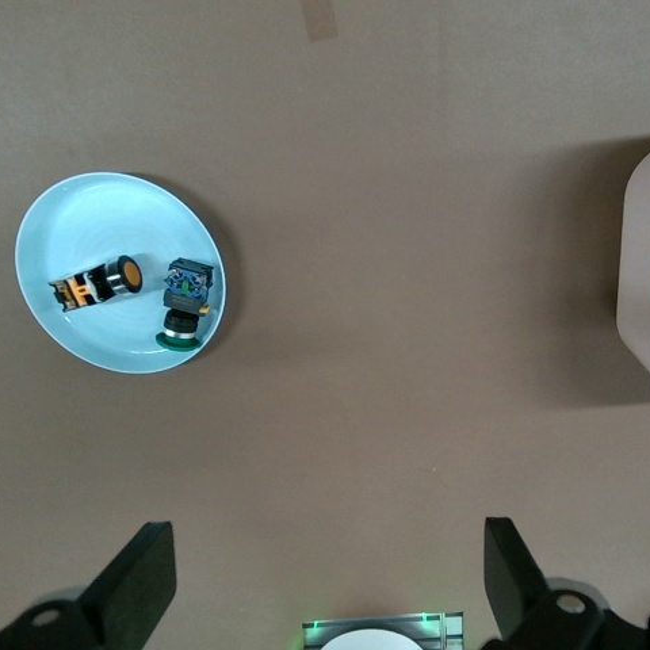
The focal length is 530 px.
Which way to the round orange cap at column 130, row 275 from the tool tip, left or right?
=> left
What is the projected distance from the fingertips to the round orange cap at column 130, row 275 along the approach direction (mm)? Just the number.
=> 302
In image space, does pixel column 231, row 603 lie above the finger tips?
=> no
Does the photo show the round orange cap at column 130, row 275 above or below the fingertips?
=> above
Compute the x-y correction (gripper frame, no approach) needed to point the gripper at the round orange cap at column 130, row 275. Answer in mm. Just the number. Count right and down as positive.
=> -196, -84
